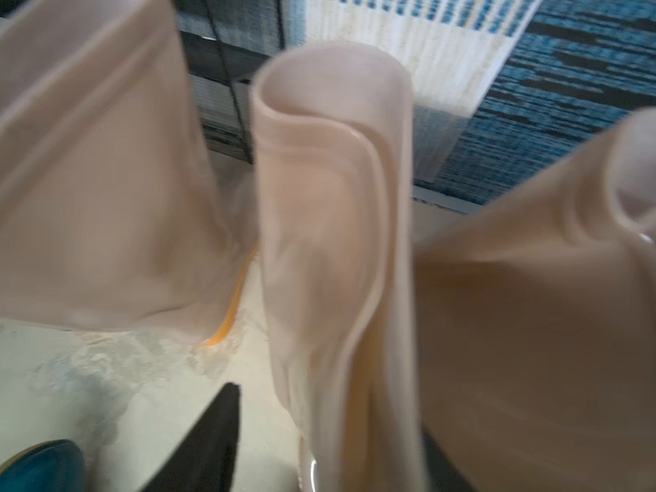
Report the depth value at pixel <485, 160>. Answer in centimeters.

39 cm or so.

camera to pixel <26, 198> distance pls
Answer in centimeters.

10 cm.

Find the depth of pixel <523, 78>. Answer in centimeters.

Maybe 30 cm.

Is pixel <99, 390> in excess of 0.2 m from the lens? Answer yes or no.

yes

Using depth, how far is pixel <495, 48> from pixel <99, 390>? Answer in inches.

They're about 21 in apart.

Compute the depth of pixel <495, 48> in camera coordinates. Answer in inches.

Close to 11 in.

